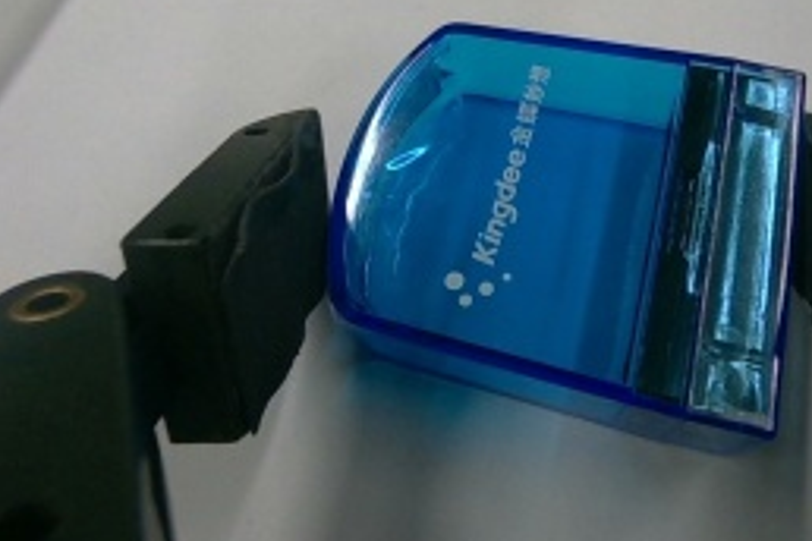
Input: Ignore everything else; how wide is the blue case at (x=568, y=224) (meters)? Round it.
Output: A grasp on the blue case at (x=568, y=224) requires a jaw opening of about 0.06m.
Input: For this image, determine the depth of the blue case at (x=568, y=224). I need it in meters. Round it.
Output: Measured from the camera, the blue case at (x=568, y=224) is 0.09m away.
